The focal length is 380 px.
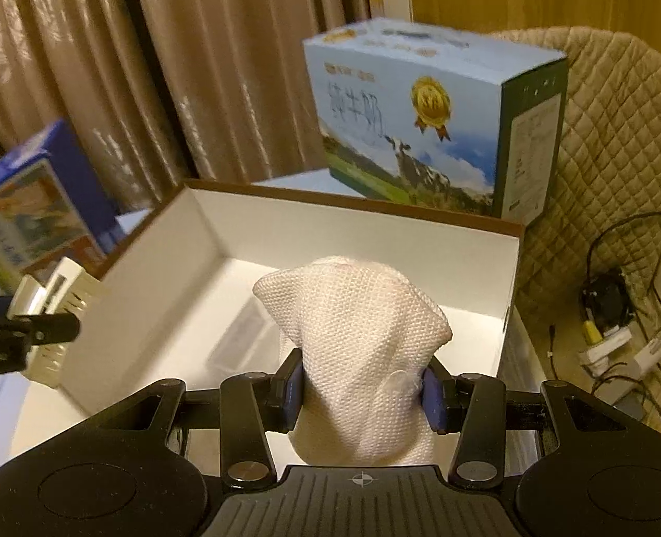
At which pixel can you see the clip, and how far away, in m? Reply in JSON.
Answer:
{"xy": [77, 293], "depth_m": 0.223}

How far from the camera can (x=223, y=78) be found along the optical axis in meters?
1.285

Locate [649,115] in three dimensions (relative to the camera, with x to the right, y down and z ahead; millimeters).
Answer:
(480, -236, 411)

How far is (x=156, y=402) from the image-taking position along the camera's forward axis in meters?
0.083

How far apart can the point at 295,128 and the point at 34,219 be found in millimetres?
1270

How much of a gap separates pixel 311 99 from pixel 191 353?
1.158 metres

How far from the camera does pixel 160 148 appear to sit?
1.405 meters

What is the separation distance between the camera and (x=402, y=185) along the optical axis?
0.419m

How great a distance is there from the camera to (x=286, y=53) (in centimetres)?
123.8

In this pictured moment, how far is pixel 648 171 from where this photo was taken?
463 mm

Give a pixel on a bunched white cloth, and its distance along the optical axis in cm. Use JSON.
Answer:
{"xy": [358, 348], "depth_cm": 11.8}

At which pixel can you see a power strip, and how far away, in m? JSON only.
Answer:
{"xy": [624, 338], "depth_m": 0.536}

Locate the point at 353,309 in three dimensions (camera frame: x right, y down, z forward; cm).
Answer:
(0.7, 1.3, 12.2)

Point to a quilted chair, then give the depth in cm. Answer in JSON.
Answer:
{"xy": [619, 139], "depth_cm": 45.1}

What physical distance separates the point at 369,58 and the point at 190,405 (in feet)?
1.163

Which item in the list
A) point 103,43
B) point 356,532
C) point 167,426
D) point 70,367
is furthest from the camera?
point 103,43

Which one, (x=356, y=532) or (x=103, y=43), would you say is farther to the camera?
(x=103, y=43)

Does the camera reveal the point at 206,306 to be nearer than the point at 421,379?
No

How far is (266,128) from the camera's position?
142.5 cm

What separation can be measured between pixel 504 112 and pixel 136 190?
1.674 meters

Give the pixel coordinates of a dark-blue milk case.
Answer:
(24, 202)

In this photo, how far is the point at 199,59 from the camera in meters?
1.224
